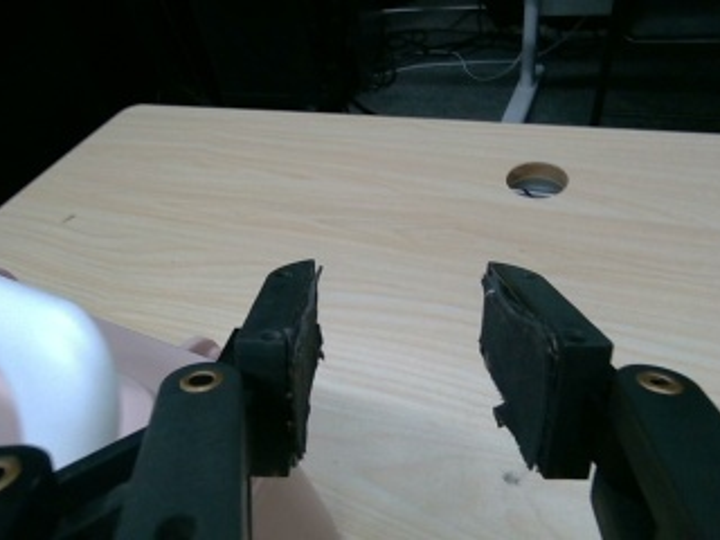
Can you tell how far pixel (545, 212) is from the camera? around 38.4 cm
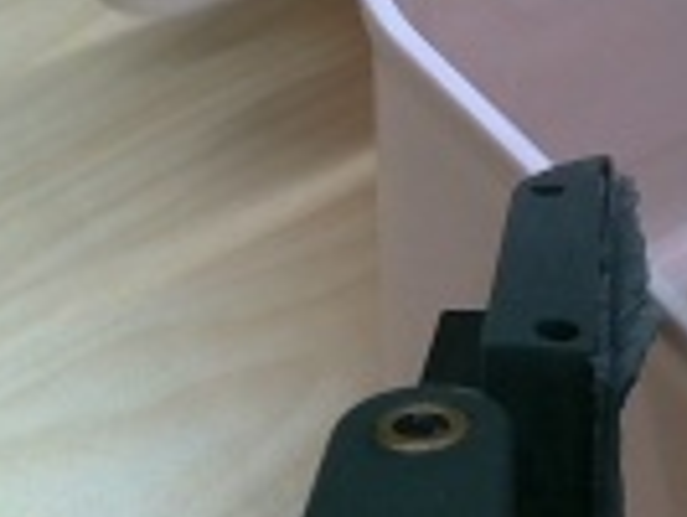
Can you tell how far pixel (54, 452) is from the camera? around 23.9 cm
